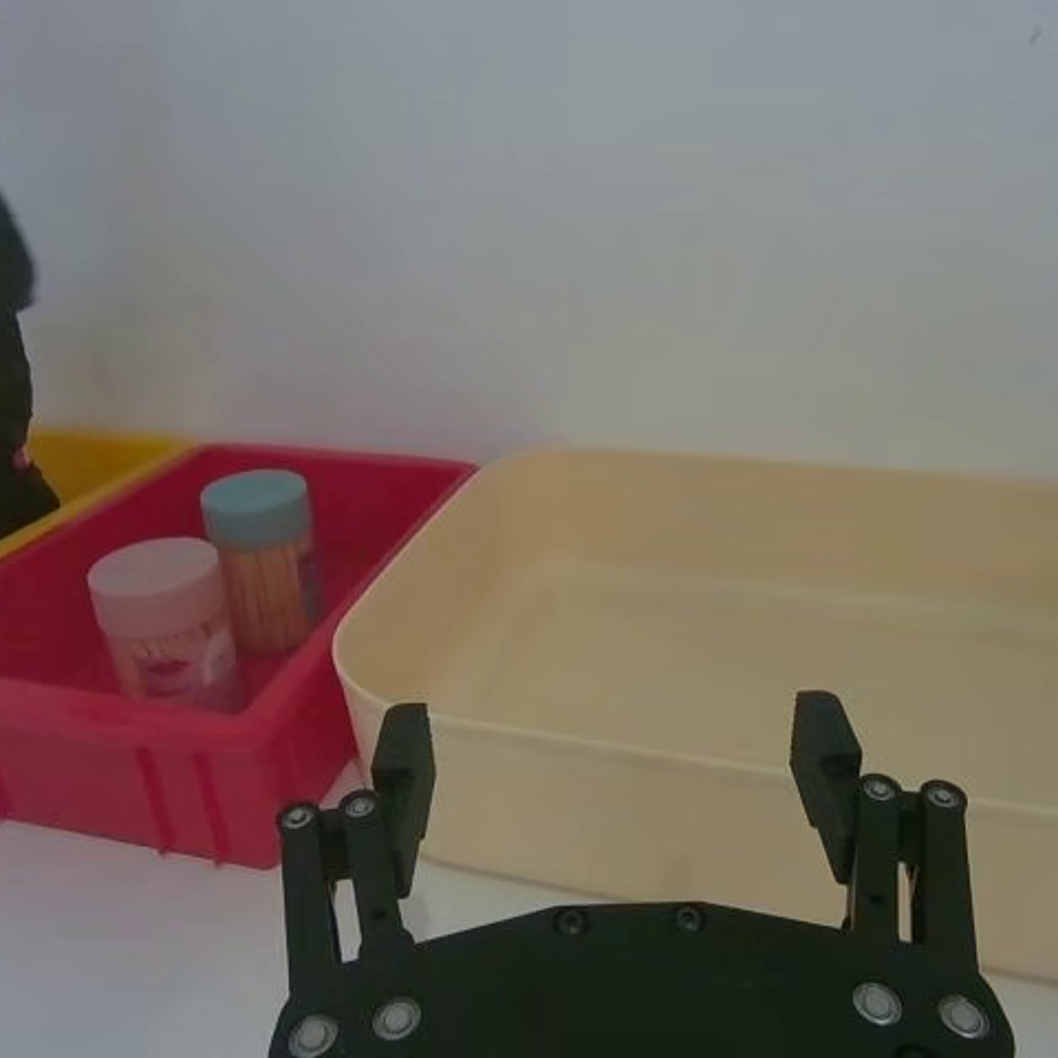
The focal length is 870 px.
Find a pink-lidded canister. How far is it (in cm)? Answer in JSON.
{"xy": [157, 589], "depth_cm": 33.5}
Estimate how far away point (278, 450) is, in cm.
51.0
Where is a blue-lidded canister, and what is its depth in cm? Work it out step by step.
Position in the image: (258, 508)
Endpoints: (250, 473), (280, 649)
Size in the image = sqrt((280 - 250)^2 + (649 - 473)^2) = 179 px
Real size ≈ 8.9 cm
Distance from the camera = focal length * real size / size in the image = 870 * 8.9 / 179 = 43.3 cm
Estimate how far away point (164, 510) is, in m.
0.476
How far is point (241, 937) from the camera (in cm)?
29.2
